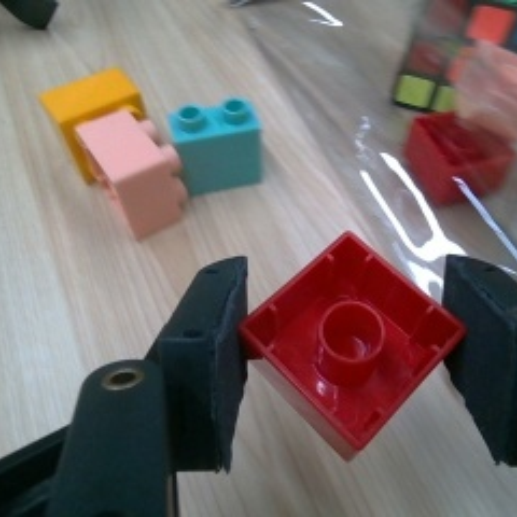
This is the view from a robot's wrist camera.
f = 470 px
Q: dist the teal brick @ column 218, row 130 to the red block @ column 451, row 151 in cm? Just the number.
A: 8.8
Q: Could a parallel gripper set to 1 cm close around the teal brick @ column 218, row 130? Answer yes or no.
A: No.
Q: Is the red block @ column 451, row 151 small enough across to fit a 10 cm opening? Answer yes or no.
A: Yes.
Q: What depth would a depth sensor at the camera report for the red block @ column 451, row 151 in cm? Just the number.
A: 18.1
Q: I'd like the distance from the camera to the teal brick @ column 218, row 130. (Unit: cm) Just the number.
A: 16.7
